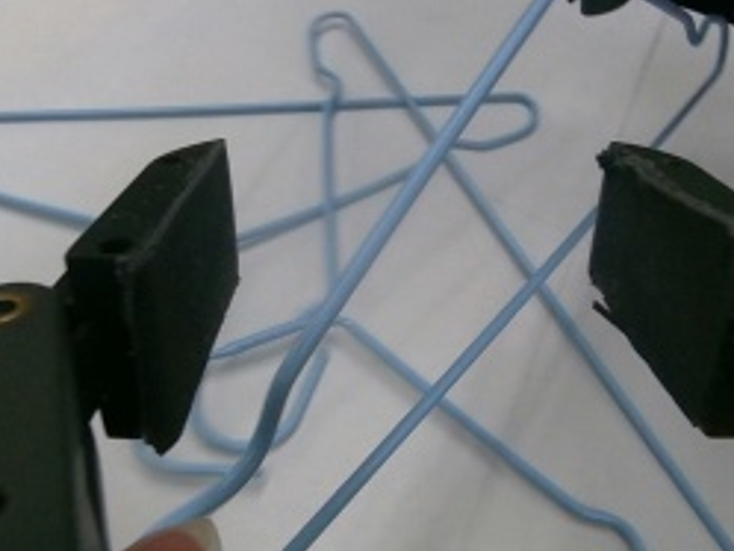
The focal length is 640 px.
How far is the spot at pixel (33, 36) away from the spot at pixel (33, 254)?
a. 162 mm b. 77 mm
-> a
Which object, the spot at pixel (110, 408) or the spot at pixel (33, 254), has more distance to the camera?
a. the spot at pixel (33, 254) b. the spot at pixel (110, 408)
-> a
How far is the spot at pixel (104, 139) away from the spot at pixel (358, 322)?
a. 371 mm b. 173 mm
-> b
